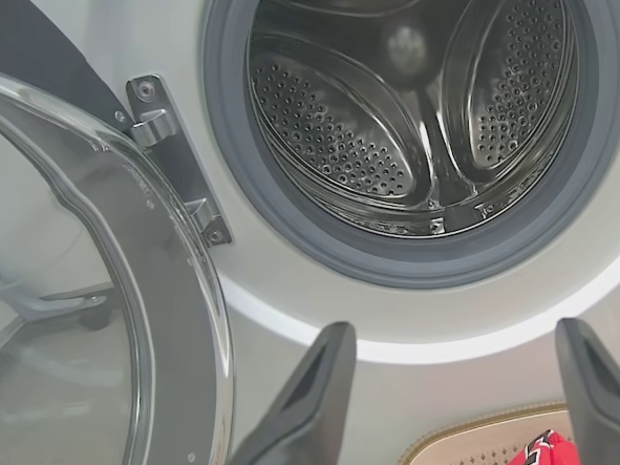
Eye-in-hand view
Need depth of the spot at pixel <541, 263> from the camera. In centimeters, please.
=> about 44.2cm
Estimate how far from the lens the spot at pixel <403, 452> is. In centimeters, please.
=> about 54.4cm
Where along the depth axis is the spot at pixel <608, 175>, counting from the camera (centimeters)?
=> about 39.5cm
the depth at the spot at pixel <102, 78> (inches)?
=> about 15.4in
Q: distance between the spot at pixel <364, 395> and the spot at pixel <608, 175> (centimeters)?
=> about 30.8cm
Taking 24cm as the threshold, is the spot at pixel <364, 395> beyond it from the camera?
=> yes
